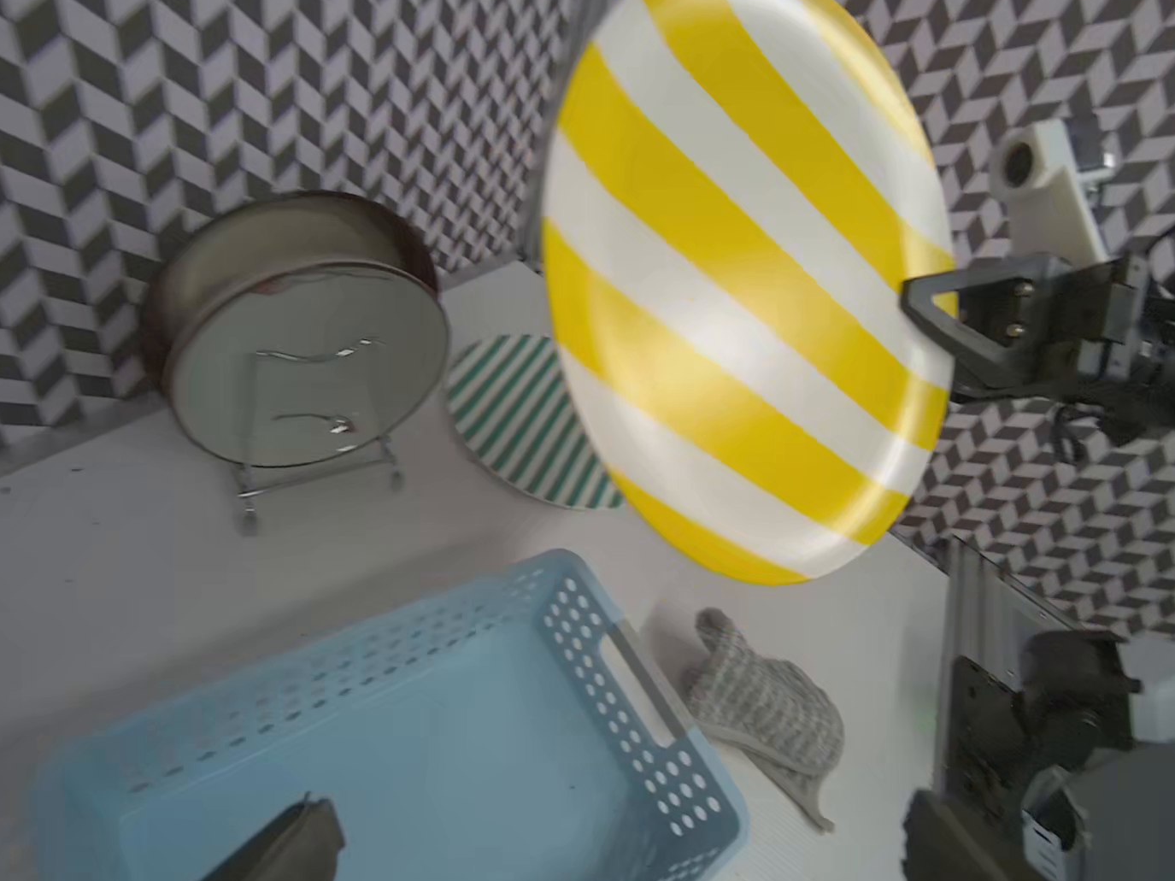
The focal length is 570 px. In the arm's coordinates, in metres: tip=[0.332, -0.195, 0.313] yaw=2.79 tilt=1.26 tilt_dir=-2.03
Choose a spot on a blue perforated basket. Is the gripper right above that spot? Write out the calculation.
Blue perforated basket: pixel (641, 725)
Where the gripper would land: below the image
Gap right in the image ≈ 0.145 m
Gap up in the image ≈ 0.135 m
Image right, in the arm's axes = (cos(yaw), sin(yaw)) = (cos(2.79), sin(2.79)) = (-0.939, 0.344)
Image up, in the arm's axes = (-sin(yaw), cos(yaw)) = (-0.344, -0.939)
Move = gap right × image right + gap up × image up = 0.145 × (-0.939, 0.344) + 0.135 × (-0.344, -0.939) = (-0.183, -0.077) m
Goal = tip + move = (0.332, -0.195) + (-0.183, -0.077) = (0.149, -0.272) m
Length of the move = √((-0.183)² + (-0.077)²) = 0.199 m
Lined up (within 0.02 m)? 0.199 ≥ 0.02, so no
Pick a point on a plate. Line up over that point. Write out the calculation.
Plate: pixel (748, 270)
Where the gripper would land: below the image
Gap right in the image ≈ 0.085 m
Gap up in the image ≈ 0.218 m
Image right, in the arm's axes = (cos(yaw), sin(yaw)) = (cos(2.79), sin(2.79)) = (-0.939, 0.344)
Image up, in the arm's axes = (-sin(yaw), cos(yaw)) = (-0.344, -0.939)
Move = gap right × image right + gap up × image up = 0.085 × (-0.939, 0.344) + 0.218 × (-0.344, -0.939) = (-0.155, -0.175) m
Goal = tip + move = (0.332, -0.195) + (-0.155, -0.175) = (0.177, -0.370) m
Length of the move = √((-0.155)² + (-0.175)²) = 0.234 m
Lined up to begin with (within 0.02 m)? 0.234 ≥ 0.02, so no
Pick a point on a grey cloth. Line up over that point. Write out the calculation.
Grey cloth: pixel (766, 707)
Where the gripper would land: below the image
Gap right in the image ≈ 0.258 m
Gap up in the image ≈ 0.168 m
Image right, in the arm's axes = (cos(yaw), sin(yaw)) = (cos(2.79), sin(2.79)) = (-0.939, 0.344)
Image up, in the arm's axes = (-sin(yaw), cos(yaw)) = (-0.344, -0.939)
Move = gap right × image right + gap up × image up = 0.258 × (-0.939, 0.344) + 0.168 × (-0.344, -0.939) = (-0.300, -0.069) m
Goal = tip + move = (0.332, -0.195) + (-0.300, -0.069) = (0.032, -0.264) m
Length of the move = √((-0.300)² + (-0.069)²) = 0.308 m
Lined up to begin with (within 0.02 m)? 0.308 ≥ 0.02, so no
